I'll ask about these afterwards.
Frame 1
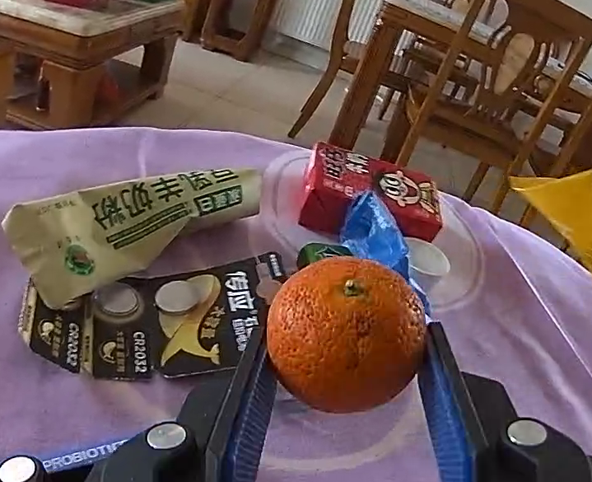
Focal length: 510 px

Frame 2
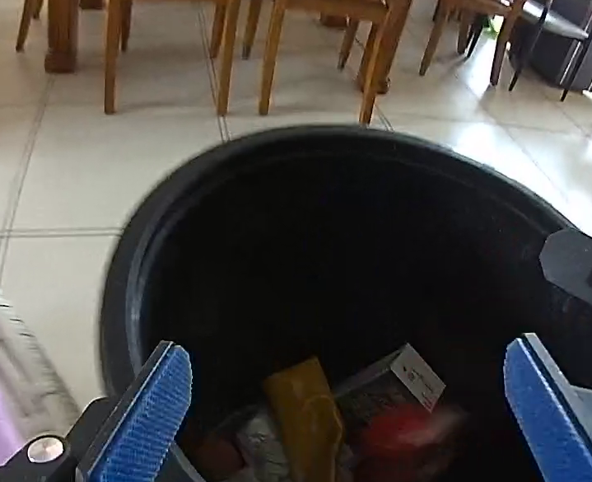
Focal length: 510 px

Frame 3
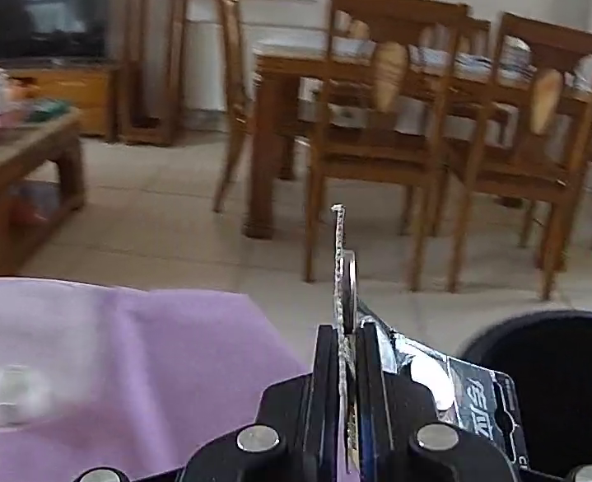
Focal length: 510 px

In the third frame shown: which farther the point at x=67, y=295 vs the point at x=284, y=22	the point at x=284, y=22
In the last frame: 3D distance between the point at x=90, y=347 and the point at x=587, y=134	176.8 cm
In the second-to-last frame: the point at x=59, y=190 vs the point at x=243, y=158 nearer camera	the point at x=243, y=158
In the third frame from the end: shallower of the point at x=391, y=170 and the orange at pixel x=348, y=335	the orange at pixel x=348, y=335
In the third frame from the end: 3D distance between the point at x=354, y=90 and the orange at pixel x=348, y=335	197.9 cm
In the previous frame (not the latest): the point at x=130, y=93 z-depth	172.3 cm
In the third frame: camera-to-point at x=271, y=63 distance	179.7 cm
